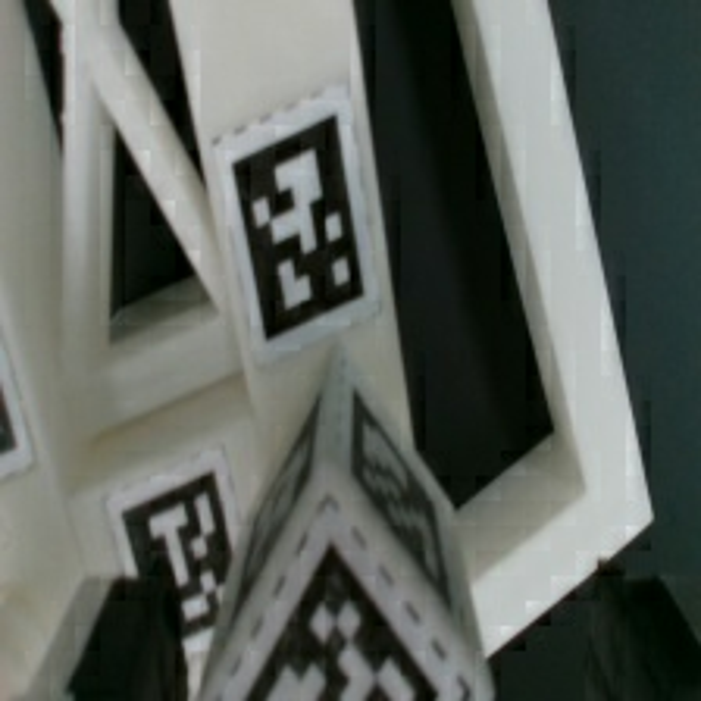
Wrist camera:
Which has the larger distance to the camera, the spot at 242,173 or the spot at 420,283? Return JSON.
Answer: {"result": "spot at 420,283"}
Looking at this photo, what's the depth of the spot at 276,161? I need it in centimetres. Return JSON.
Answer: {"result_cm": 9.0}
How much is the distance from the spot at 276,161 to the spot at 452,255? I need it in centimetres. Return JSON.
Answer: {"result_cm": 11.7}
